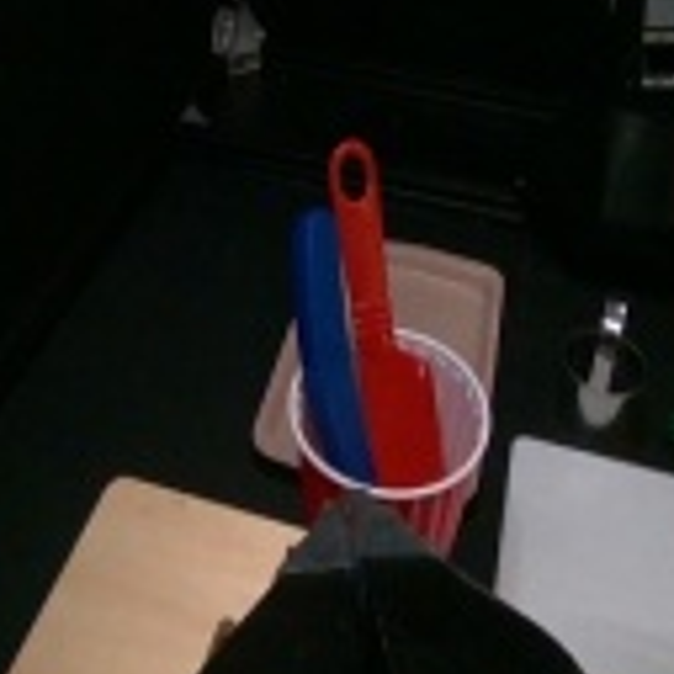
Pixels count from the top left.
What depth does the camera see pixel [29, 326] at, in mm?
571 millimetres, roughly.
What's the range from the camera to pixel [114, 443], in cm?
Roughly 53.0 centimetres from the viewpoint.
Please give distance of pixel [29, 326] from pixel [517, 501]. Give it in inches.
Roughly 13.3 inches in a straight line.
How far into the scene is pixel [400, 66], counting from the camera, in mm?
Approximately 834 millimetres.
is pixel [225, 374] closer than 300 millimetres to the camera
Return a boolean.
False
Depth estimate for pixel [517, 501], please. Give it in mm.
506 millimetres.
